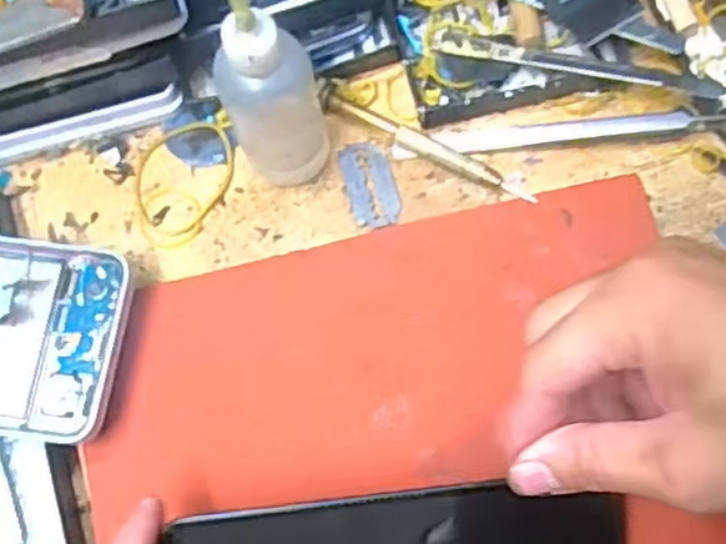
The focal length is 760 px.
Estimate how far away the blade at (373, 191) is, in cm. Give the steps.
Opposite edges: (356, 143), (383, 227)
Physical span across the line of sight: about 3.9 cm
Span in the image = sqrt((383 - 356)^2 + (227 - 143)^2) = 88 px
Depth = focal length * physical span / span in the image = 760 * 3.9 / 88 = 33.7 cm
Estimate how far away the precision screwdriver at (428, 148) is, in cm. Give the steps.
Opposite edges: (320, 84), (537, 202)
Physical span across the line of sight: about 10.9 cm
Span in the image = sqrt((537 - 320)^2 + (202 - 84)^2) = 247 px
Depth = focal length * physical span / span in the image = 760 * 10.9 / 247 = 33.5 cm
